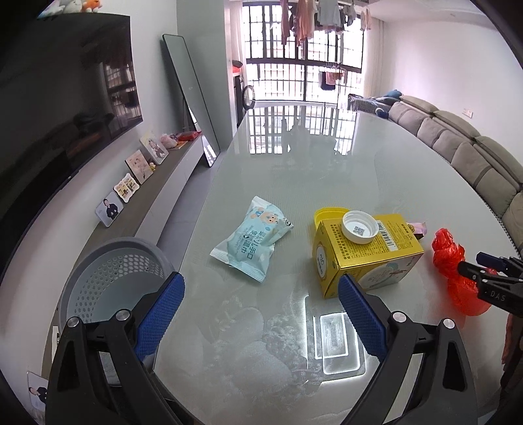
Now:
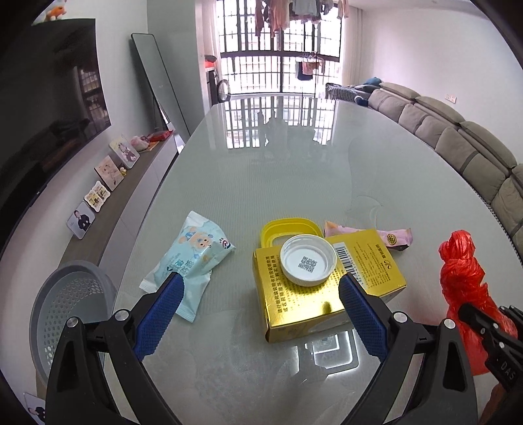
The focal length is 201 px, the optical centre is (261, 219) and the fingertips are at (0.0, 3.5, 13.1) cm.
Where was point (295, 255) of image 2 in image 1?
[350, 224]
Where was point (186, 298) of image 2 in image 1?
[259, 261]
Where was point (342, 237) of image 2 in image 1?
[378, 217]
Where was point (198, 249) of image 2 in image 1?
[268, 223]
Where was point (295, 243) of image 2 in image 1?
[350, 216]
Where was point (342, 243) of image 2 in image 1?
[379, 220]
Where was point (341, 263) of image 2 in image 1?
[380, 232]
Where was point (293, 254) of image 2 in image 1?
[348, 223]
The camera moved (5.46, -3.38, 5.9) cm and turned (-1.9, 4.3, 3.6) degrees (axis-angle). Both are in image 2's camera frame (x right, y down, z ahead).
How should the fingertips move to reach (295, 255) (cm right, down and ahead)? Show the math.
Match in image 1: (350, 224)
Lens distortion: small
Without the rotation = (350, 224) rotated by (1.9, -4.3, -3.6) degrees = (332, 212)
Disparity in y = 212 - 255 = -43 px
Pixels from centre = 212 - 219 = -7 px
Depth = (focal length × move down - pixels from centre × move ahead) / disparity = (201 × (-3.38) - (-7) × 5.9) / (-43) = (-679.38 - (-41.3)) / (-43) = -638.08 / (-43) = 14.8 cm
Right of the camera = (x - centre x) × depth / focal length = (295 - 261) × 14.8 / 201 = 2.5 cm
Down from the camera = (y - centre y) × depth / focal length = (255 - 219) × 14.8 / 201 = 2.7 cm
Offset = (right, down, depth) - fingertips = (2.5, 2.7, 14.8) - (0.0, 3.5, 13.1) = (2.5, -0.8, 1.7) cm
Between the fingers? no
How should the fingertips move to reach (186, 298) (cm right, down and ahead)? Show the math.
Match in image 1: (259, 261)
Lens distortion: too large to triangulate
Depth by eye ≈ 17.2 cm
Right of the camera ≈ -7.2 cm
Down from the camera ≈ 7.6 cm
Offset = (right, down, depth) - fingertips = (-7.2, 7.6, 17.2) - (0.0, 3.5, 13.1) = (-7.2, 4.1, 4.1) cm
Between the fingers? no
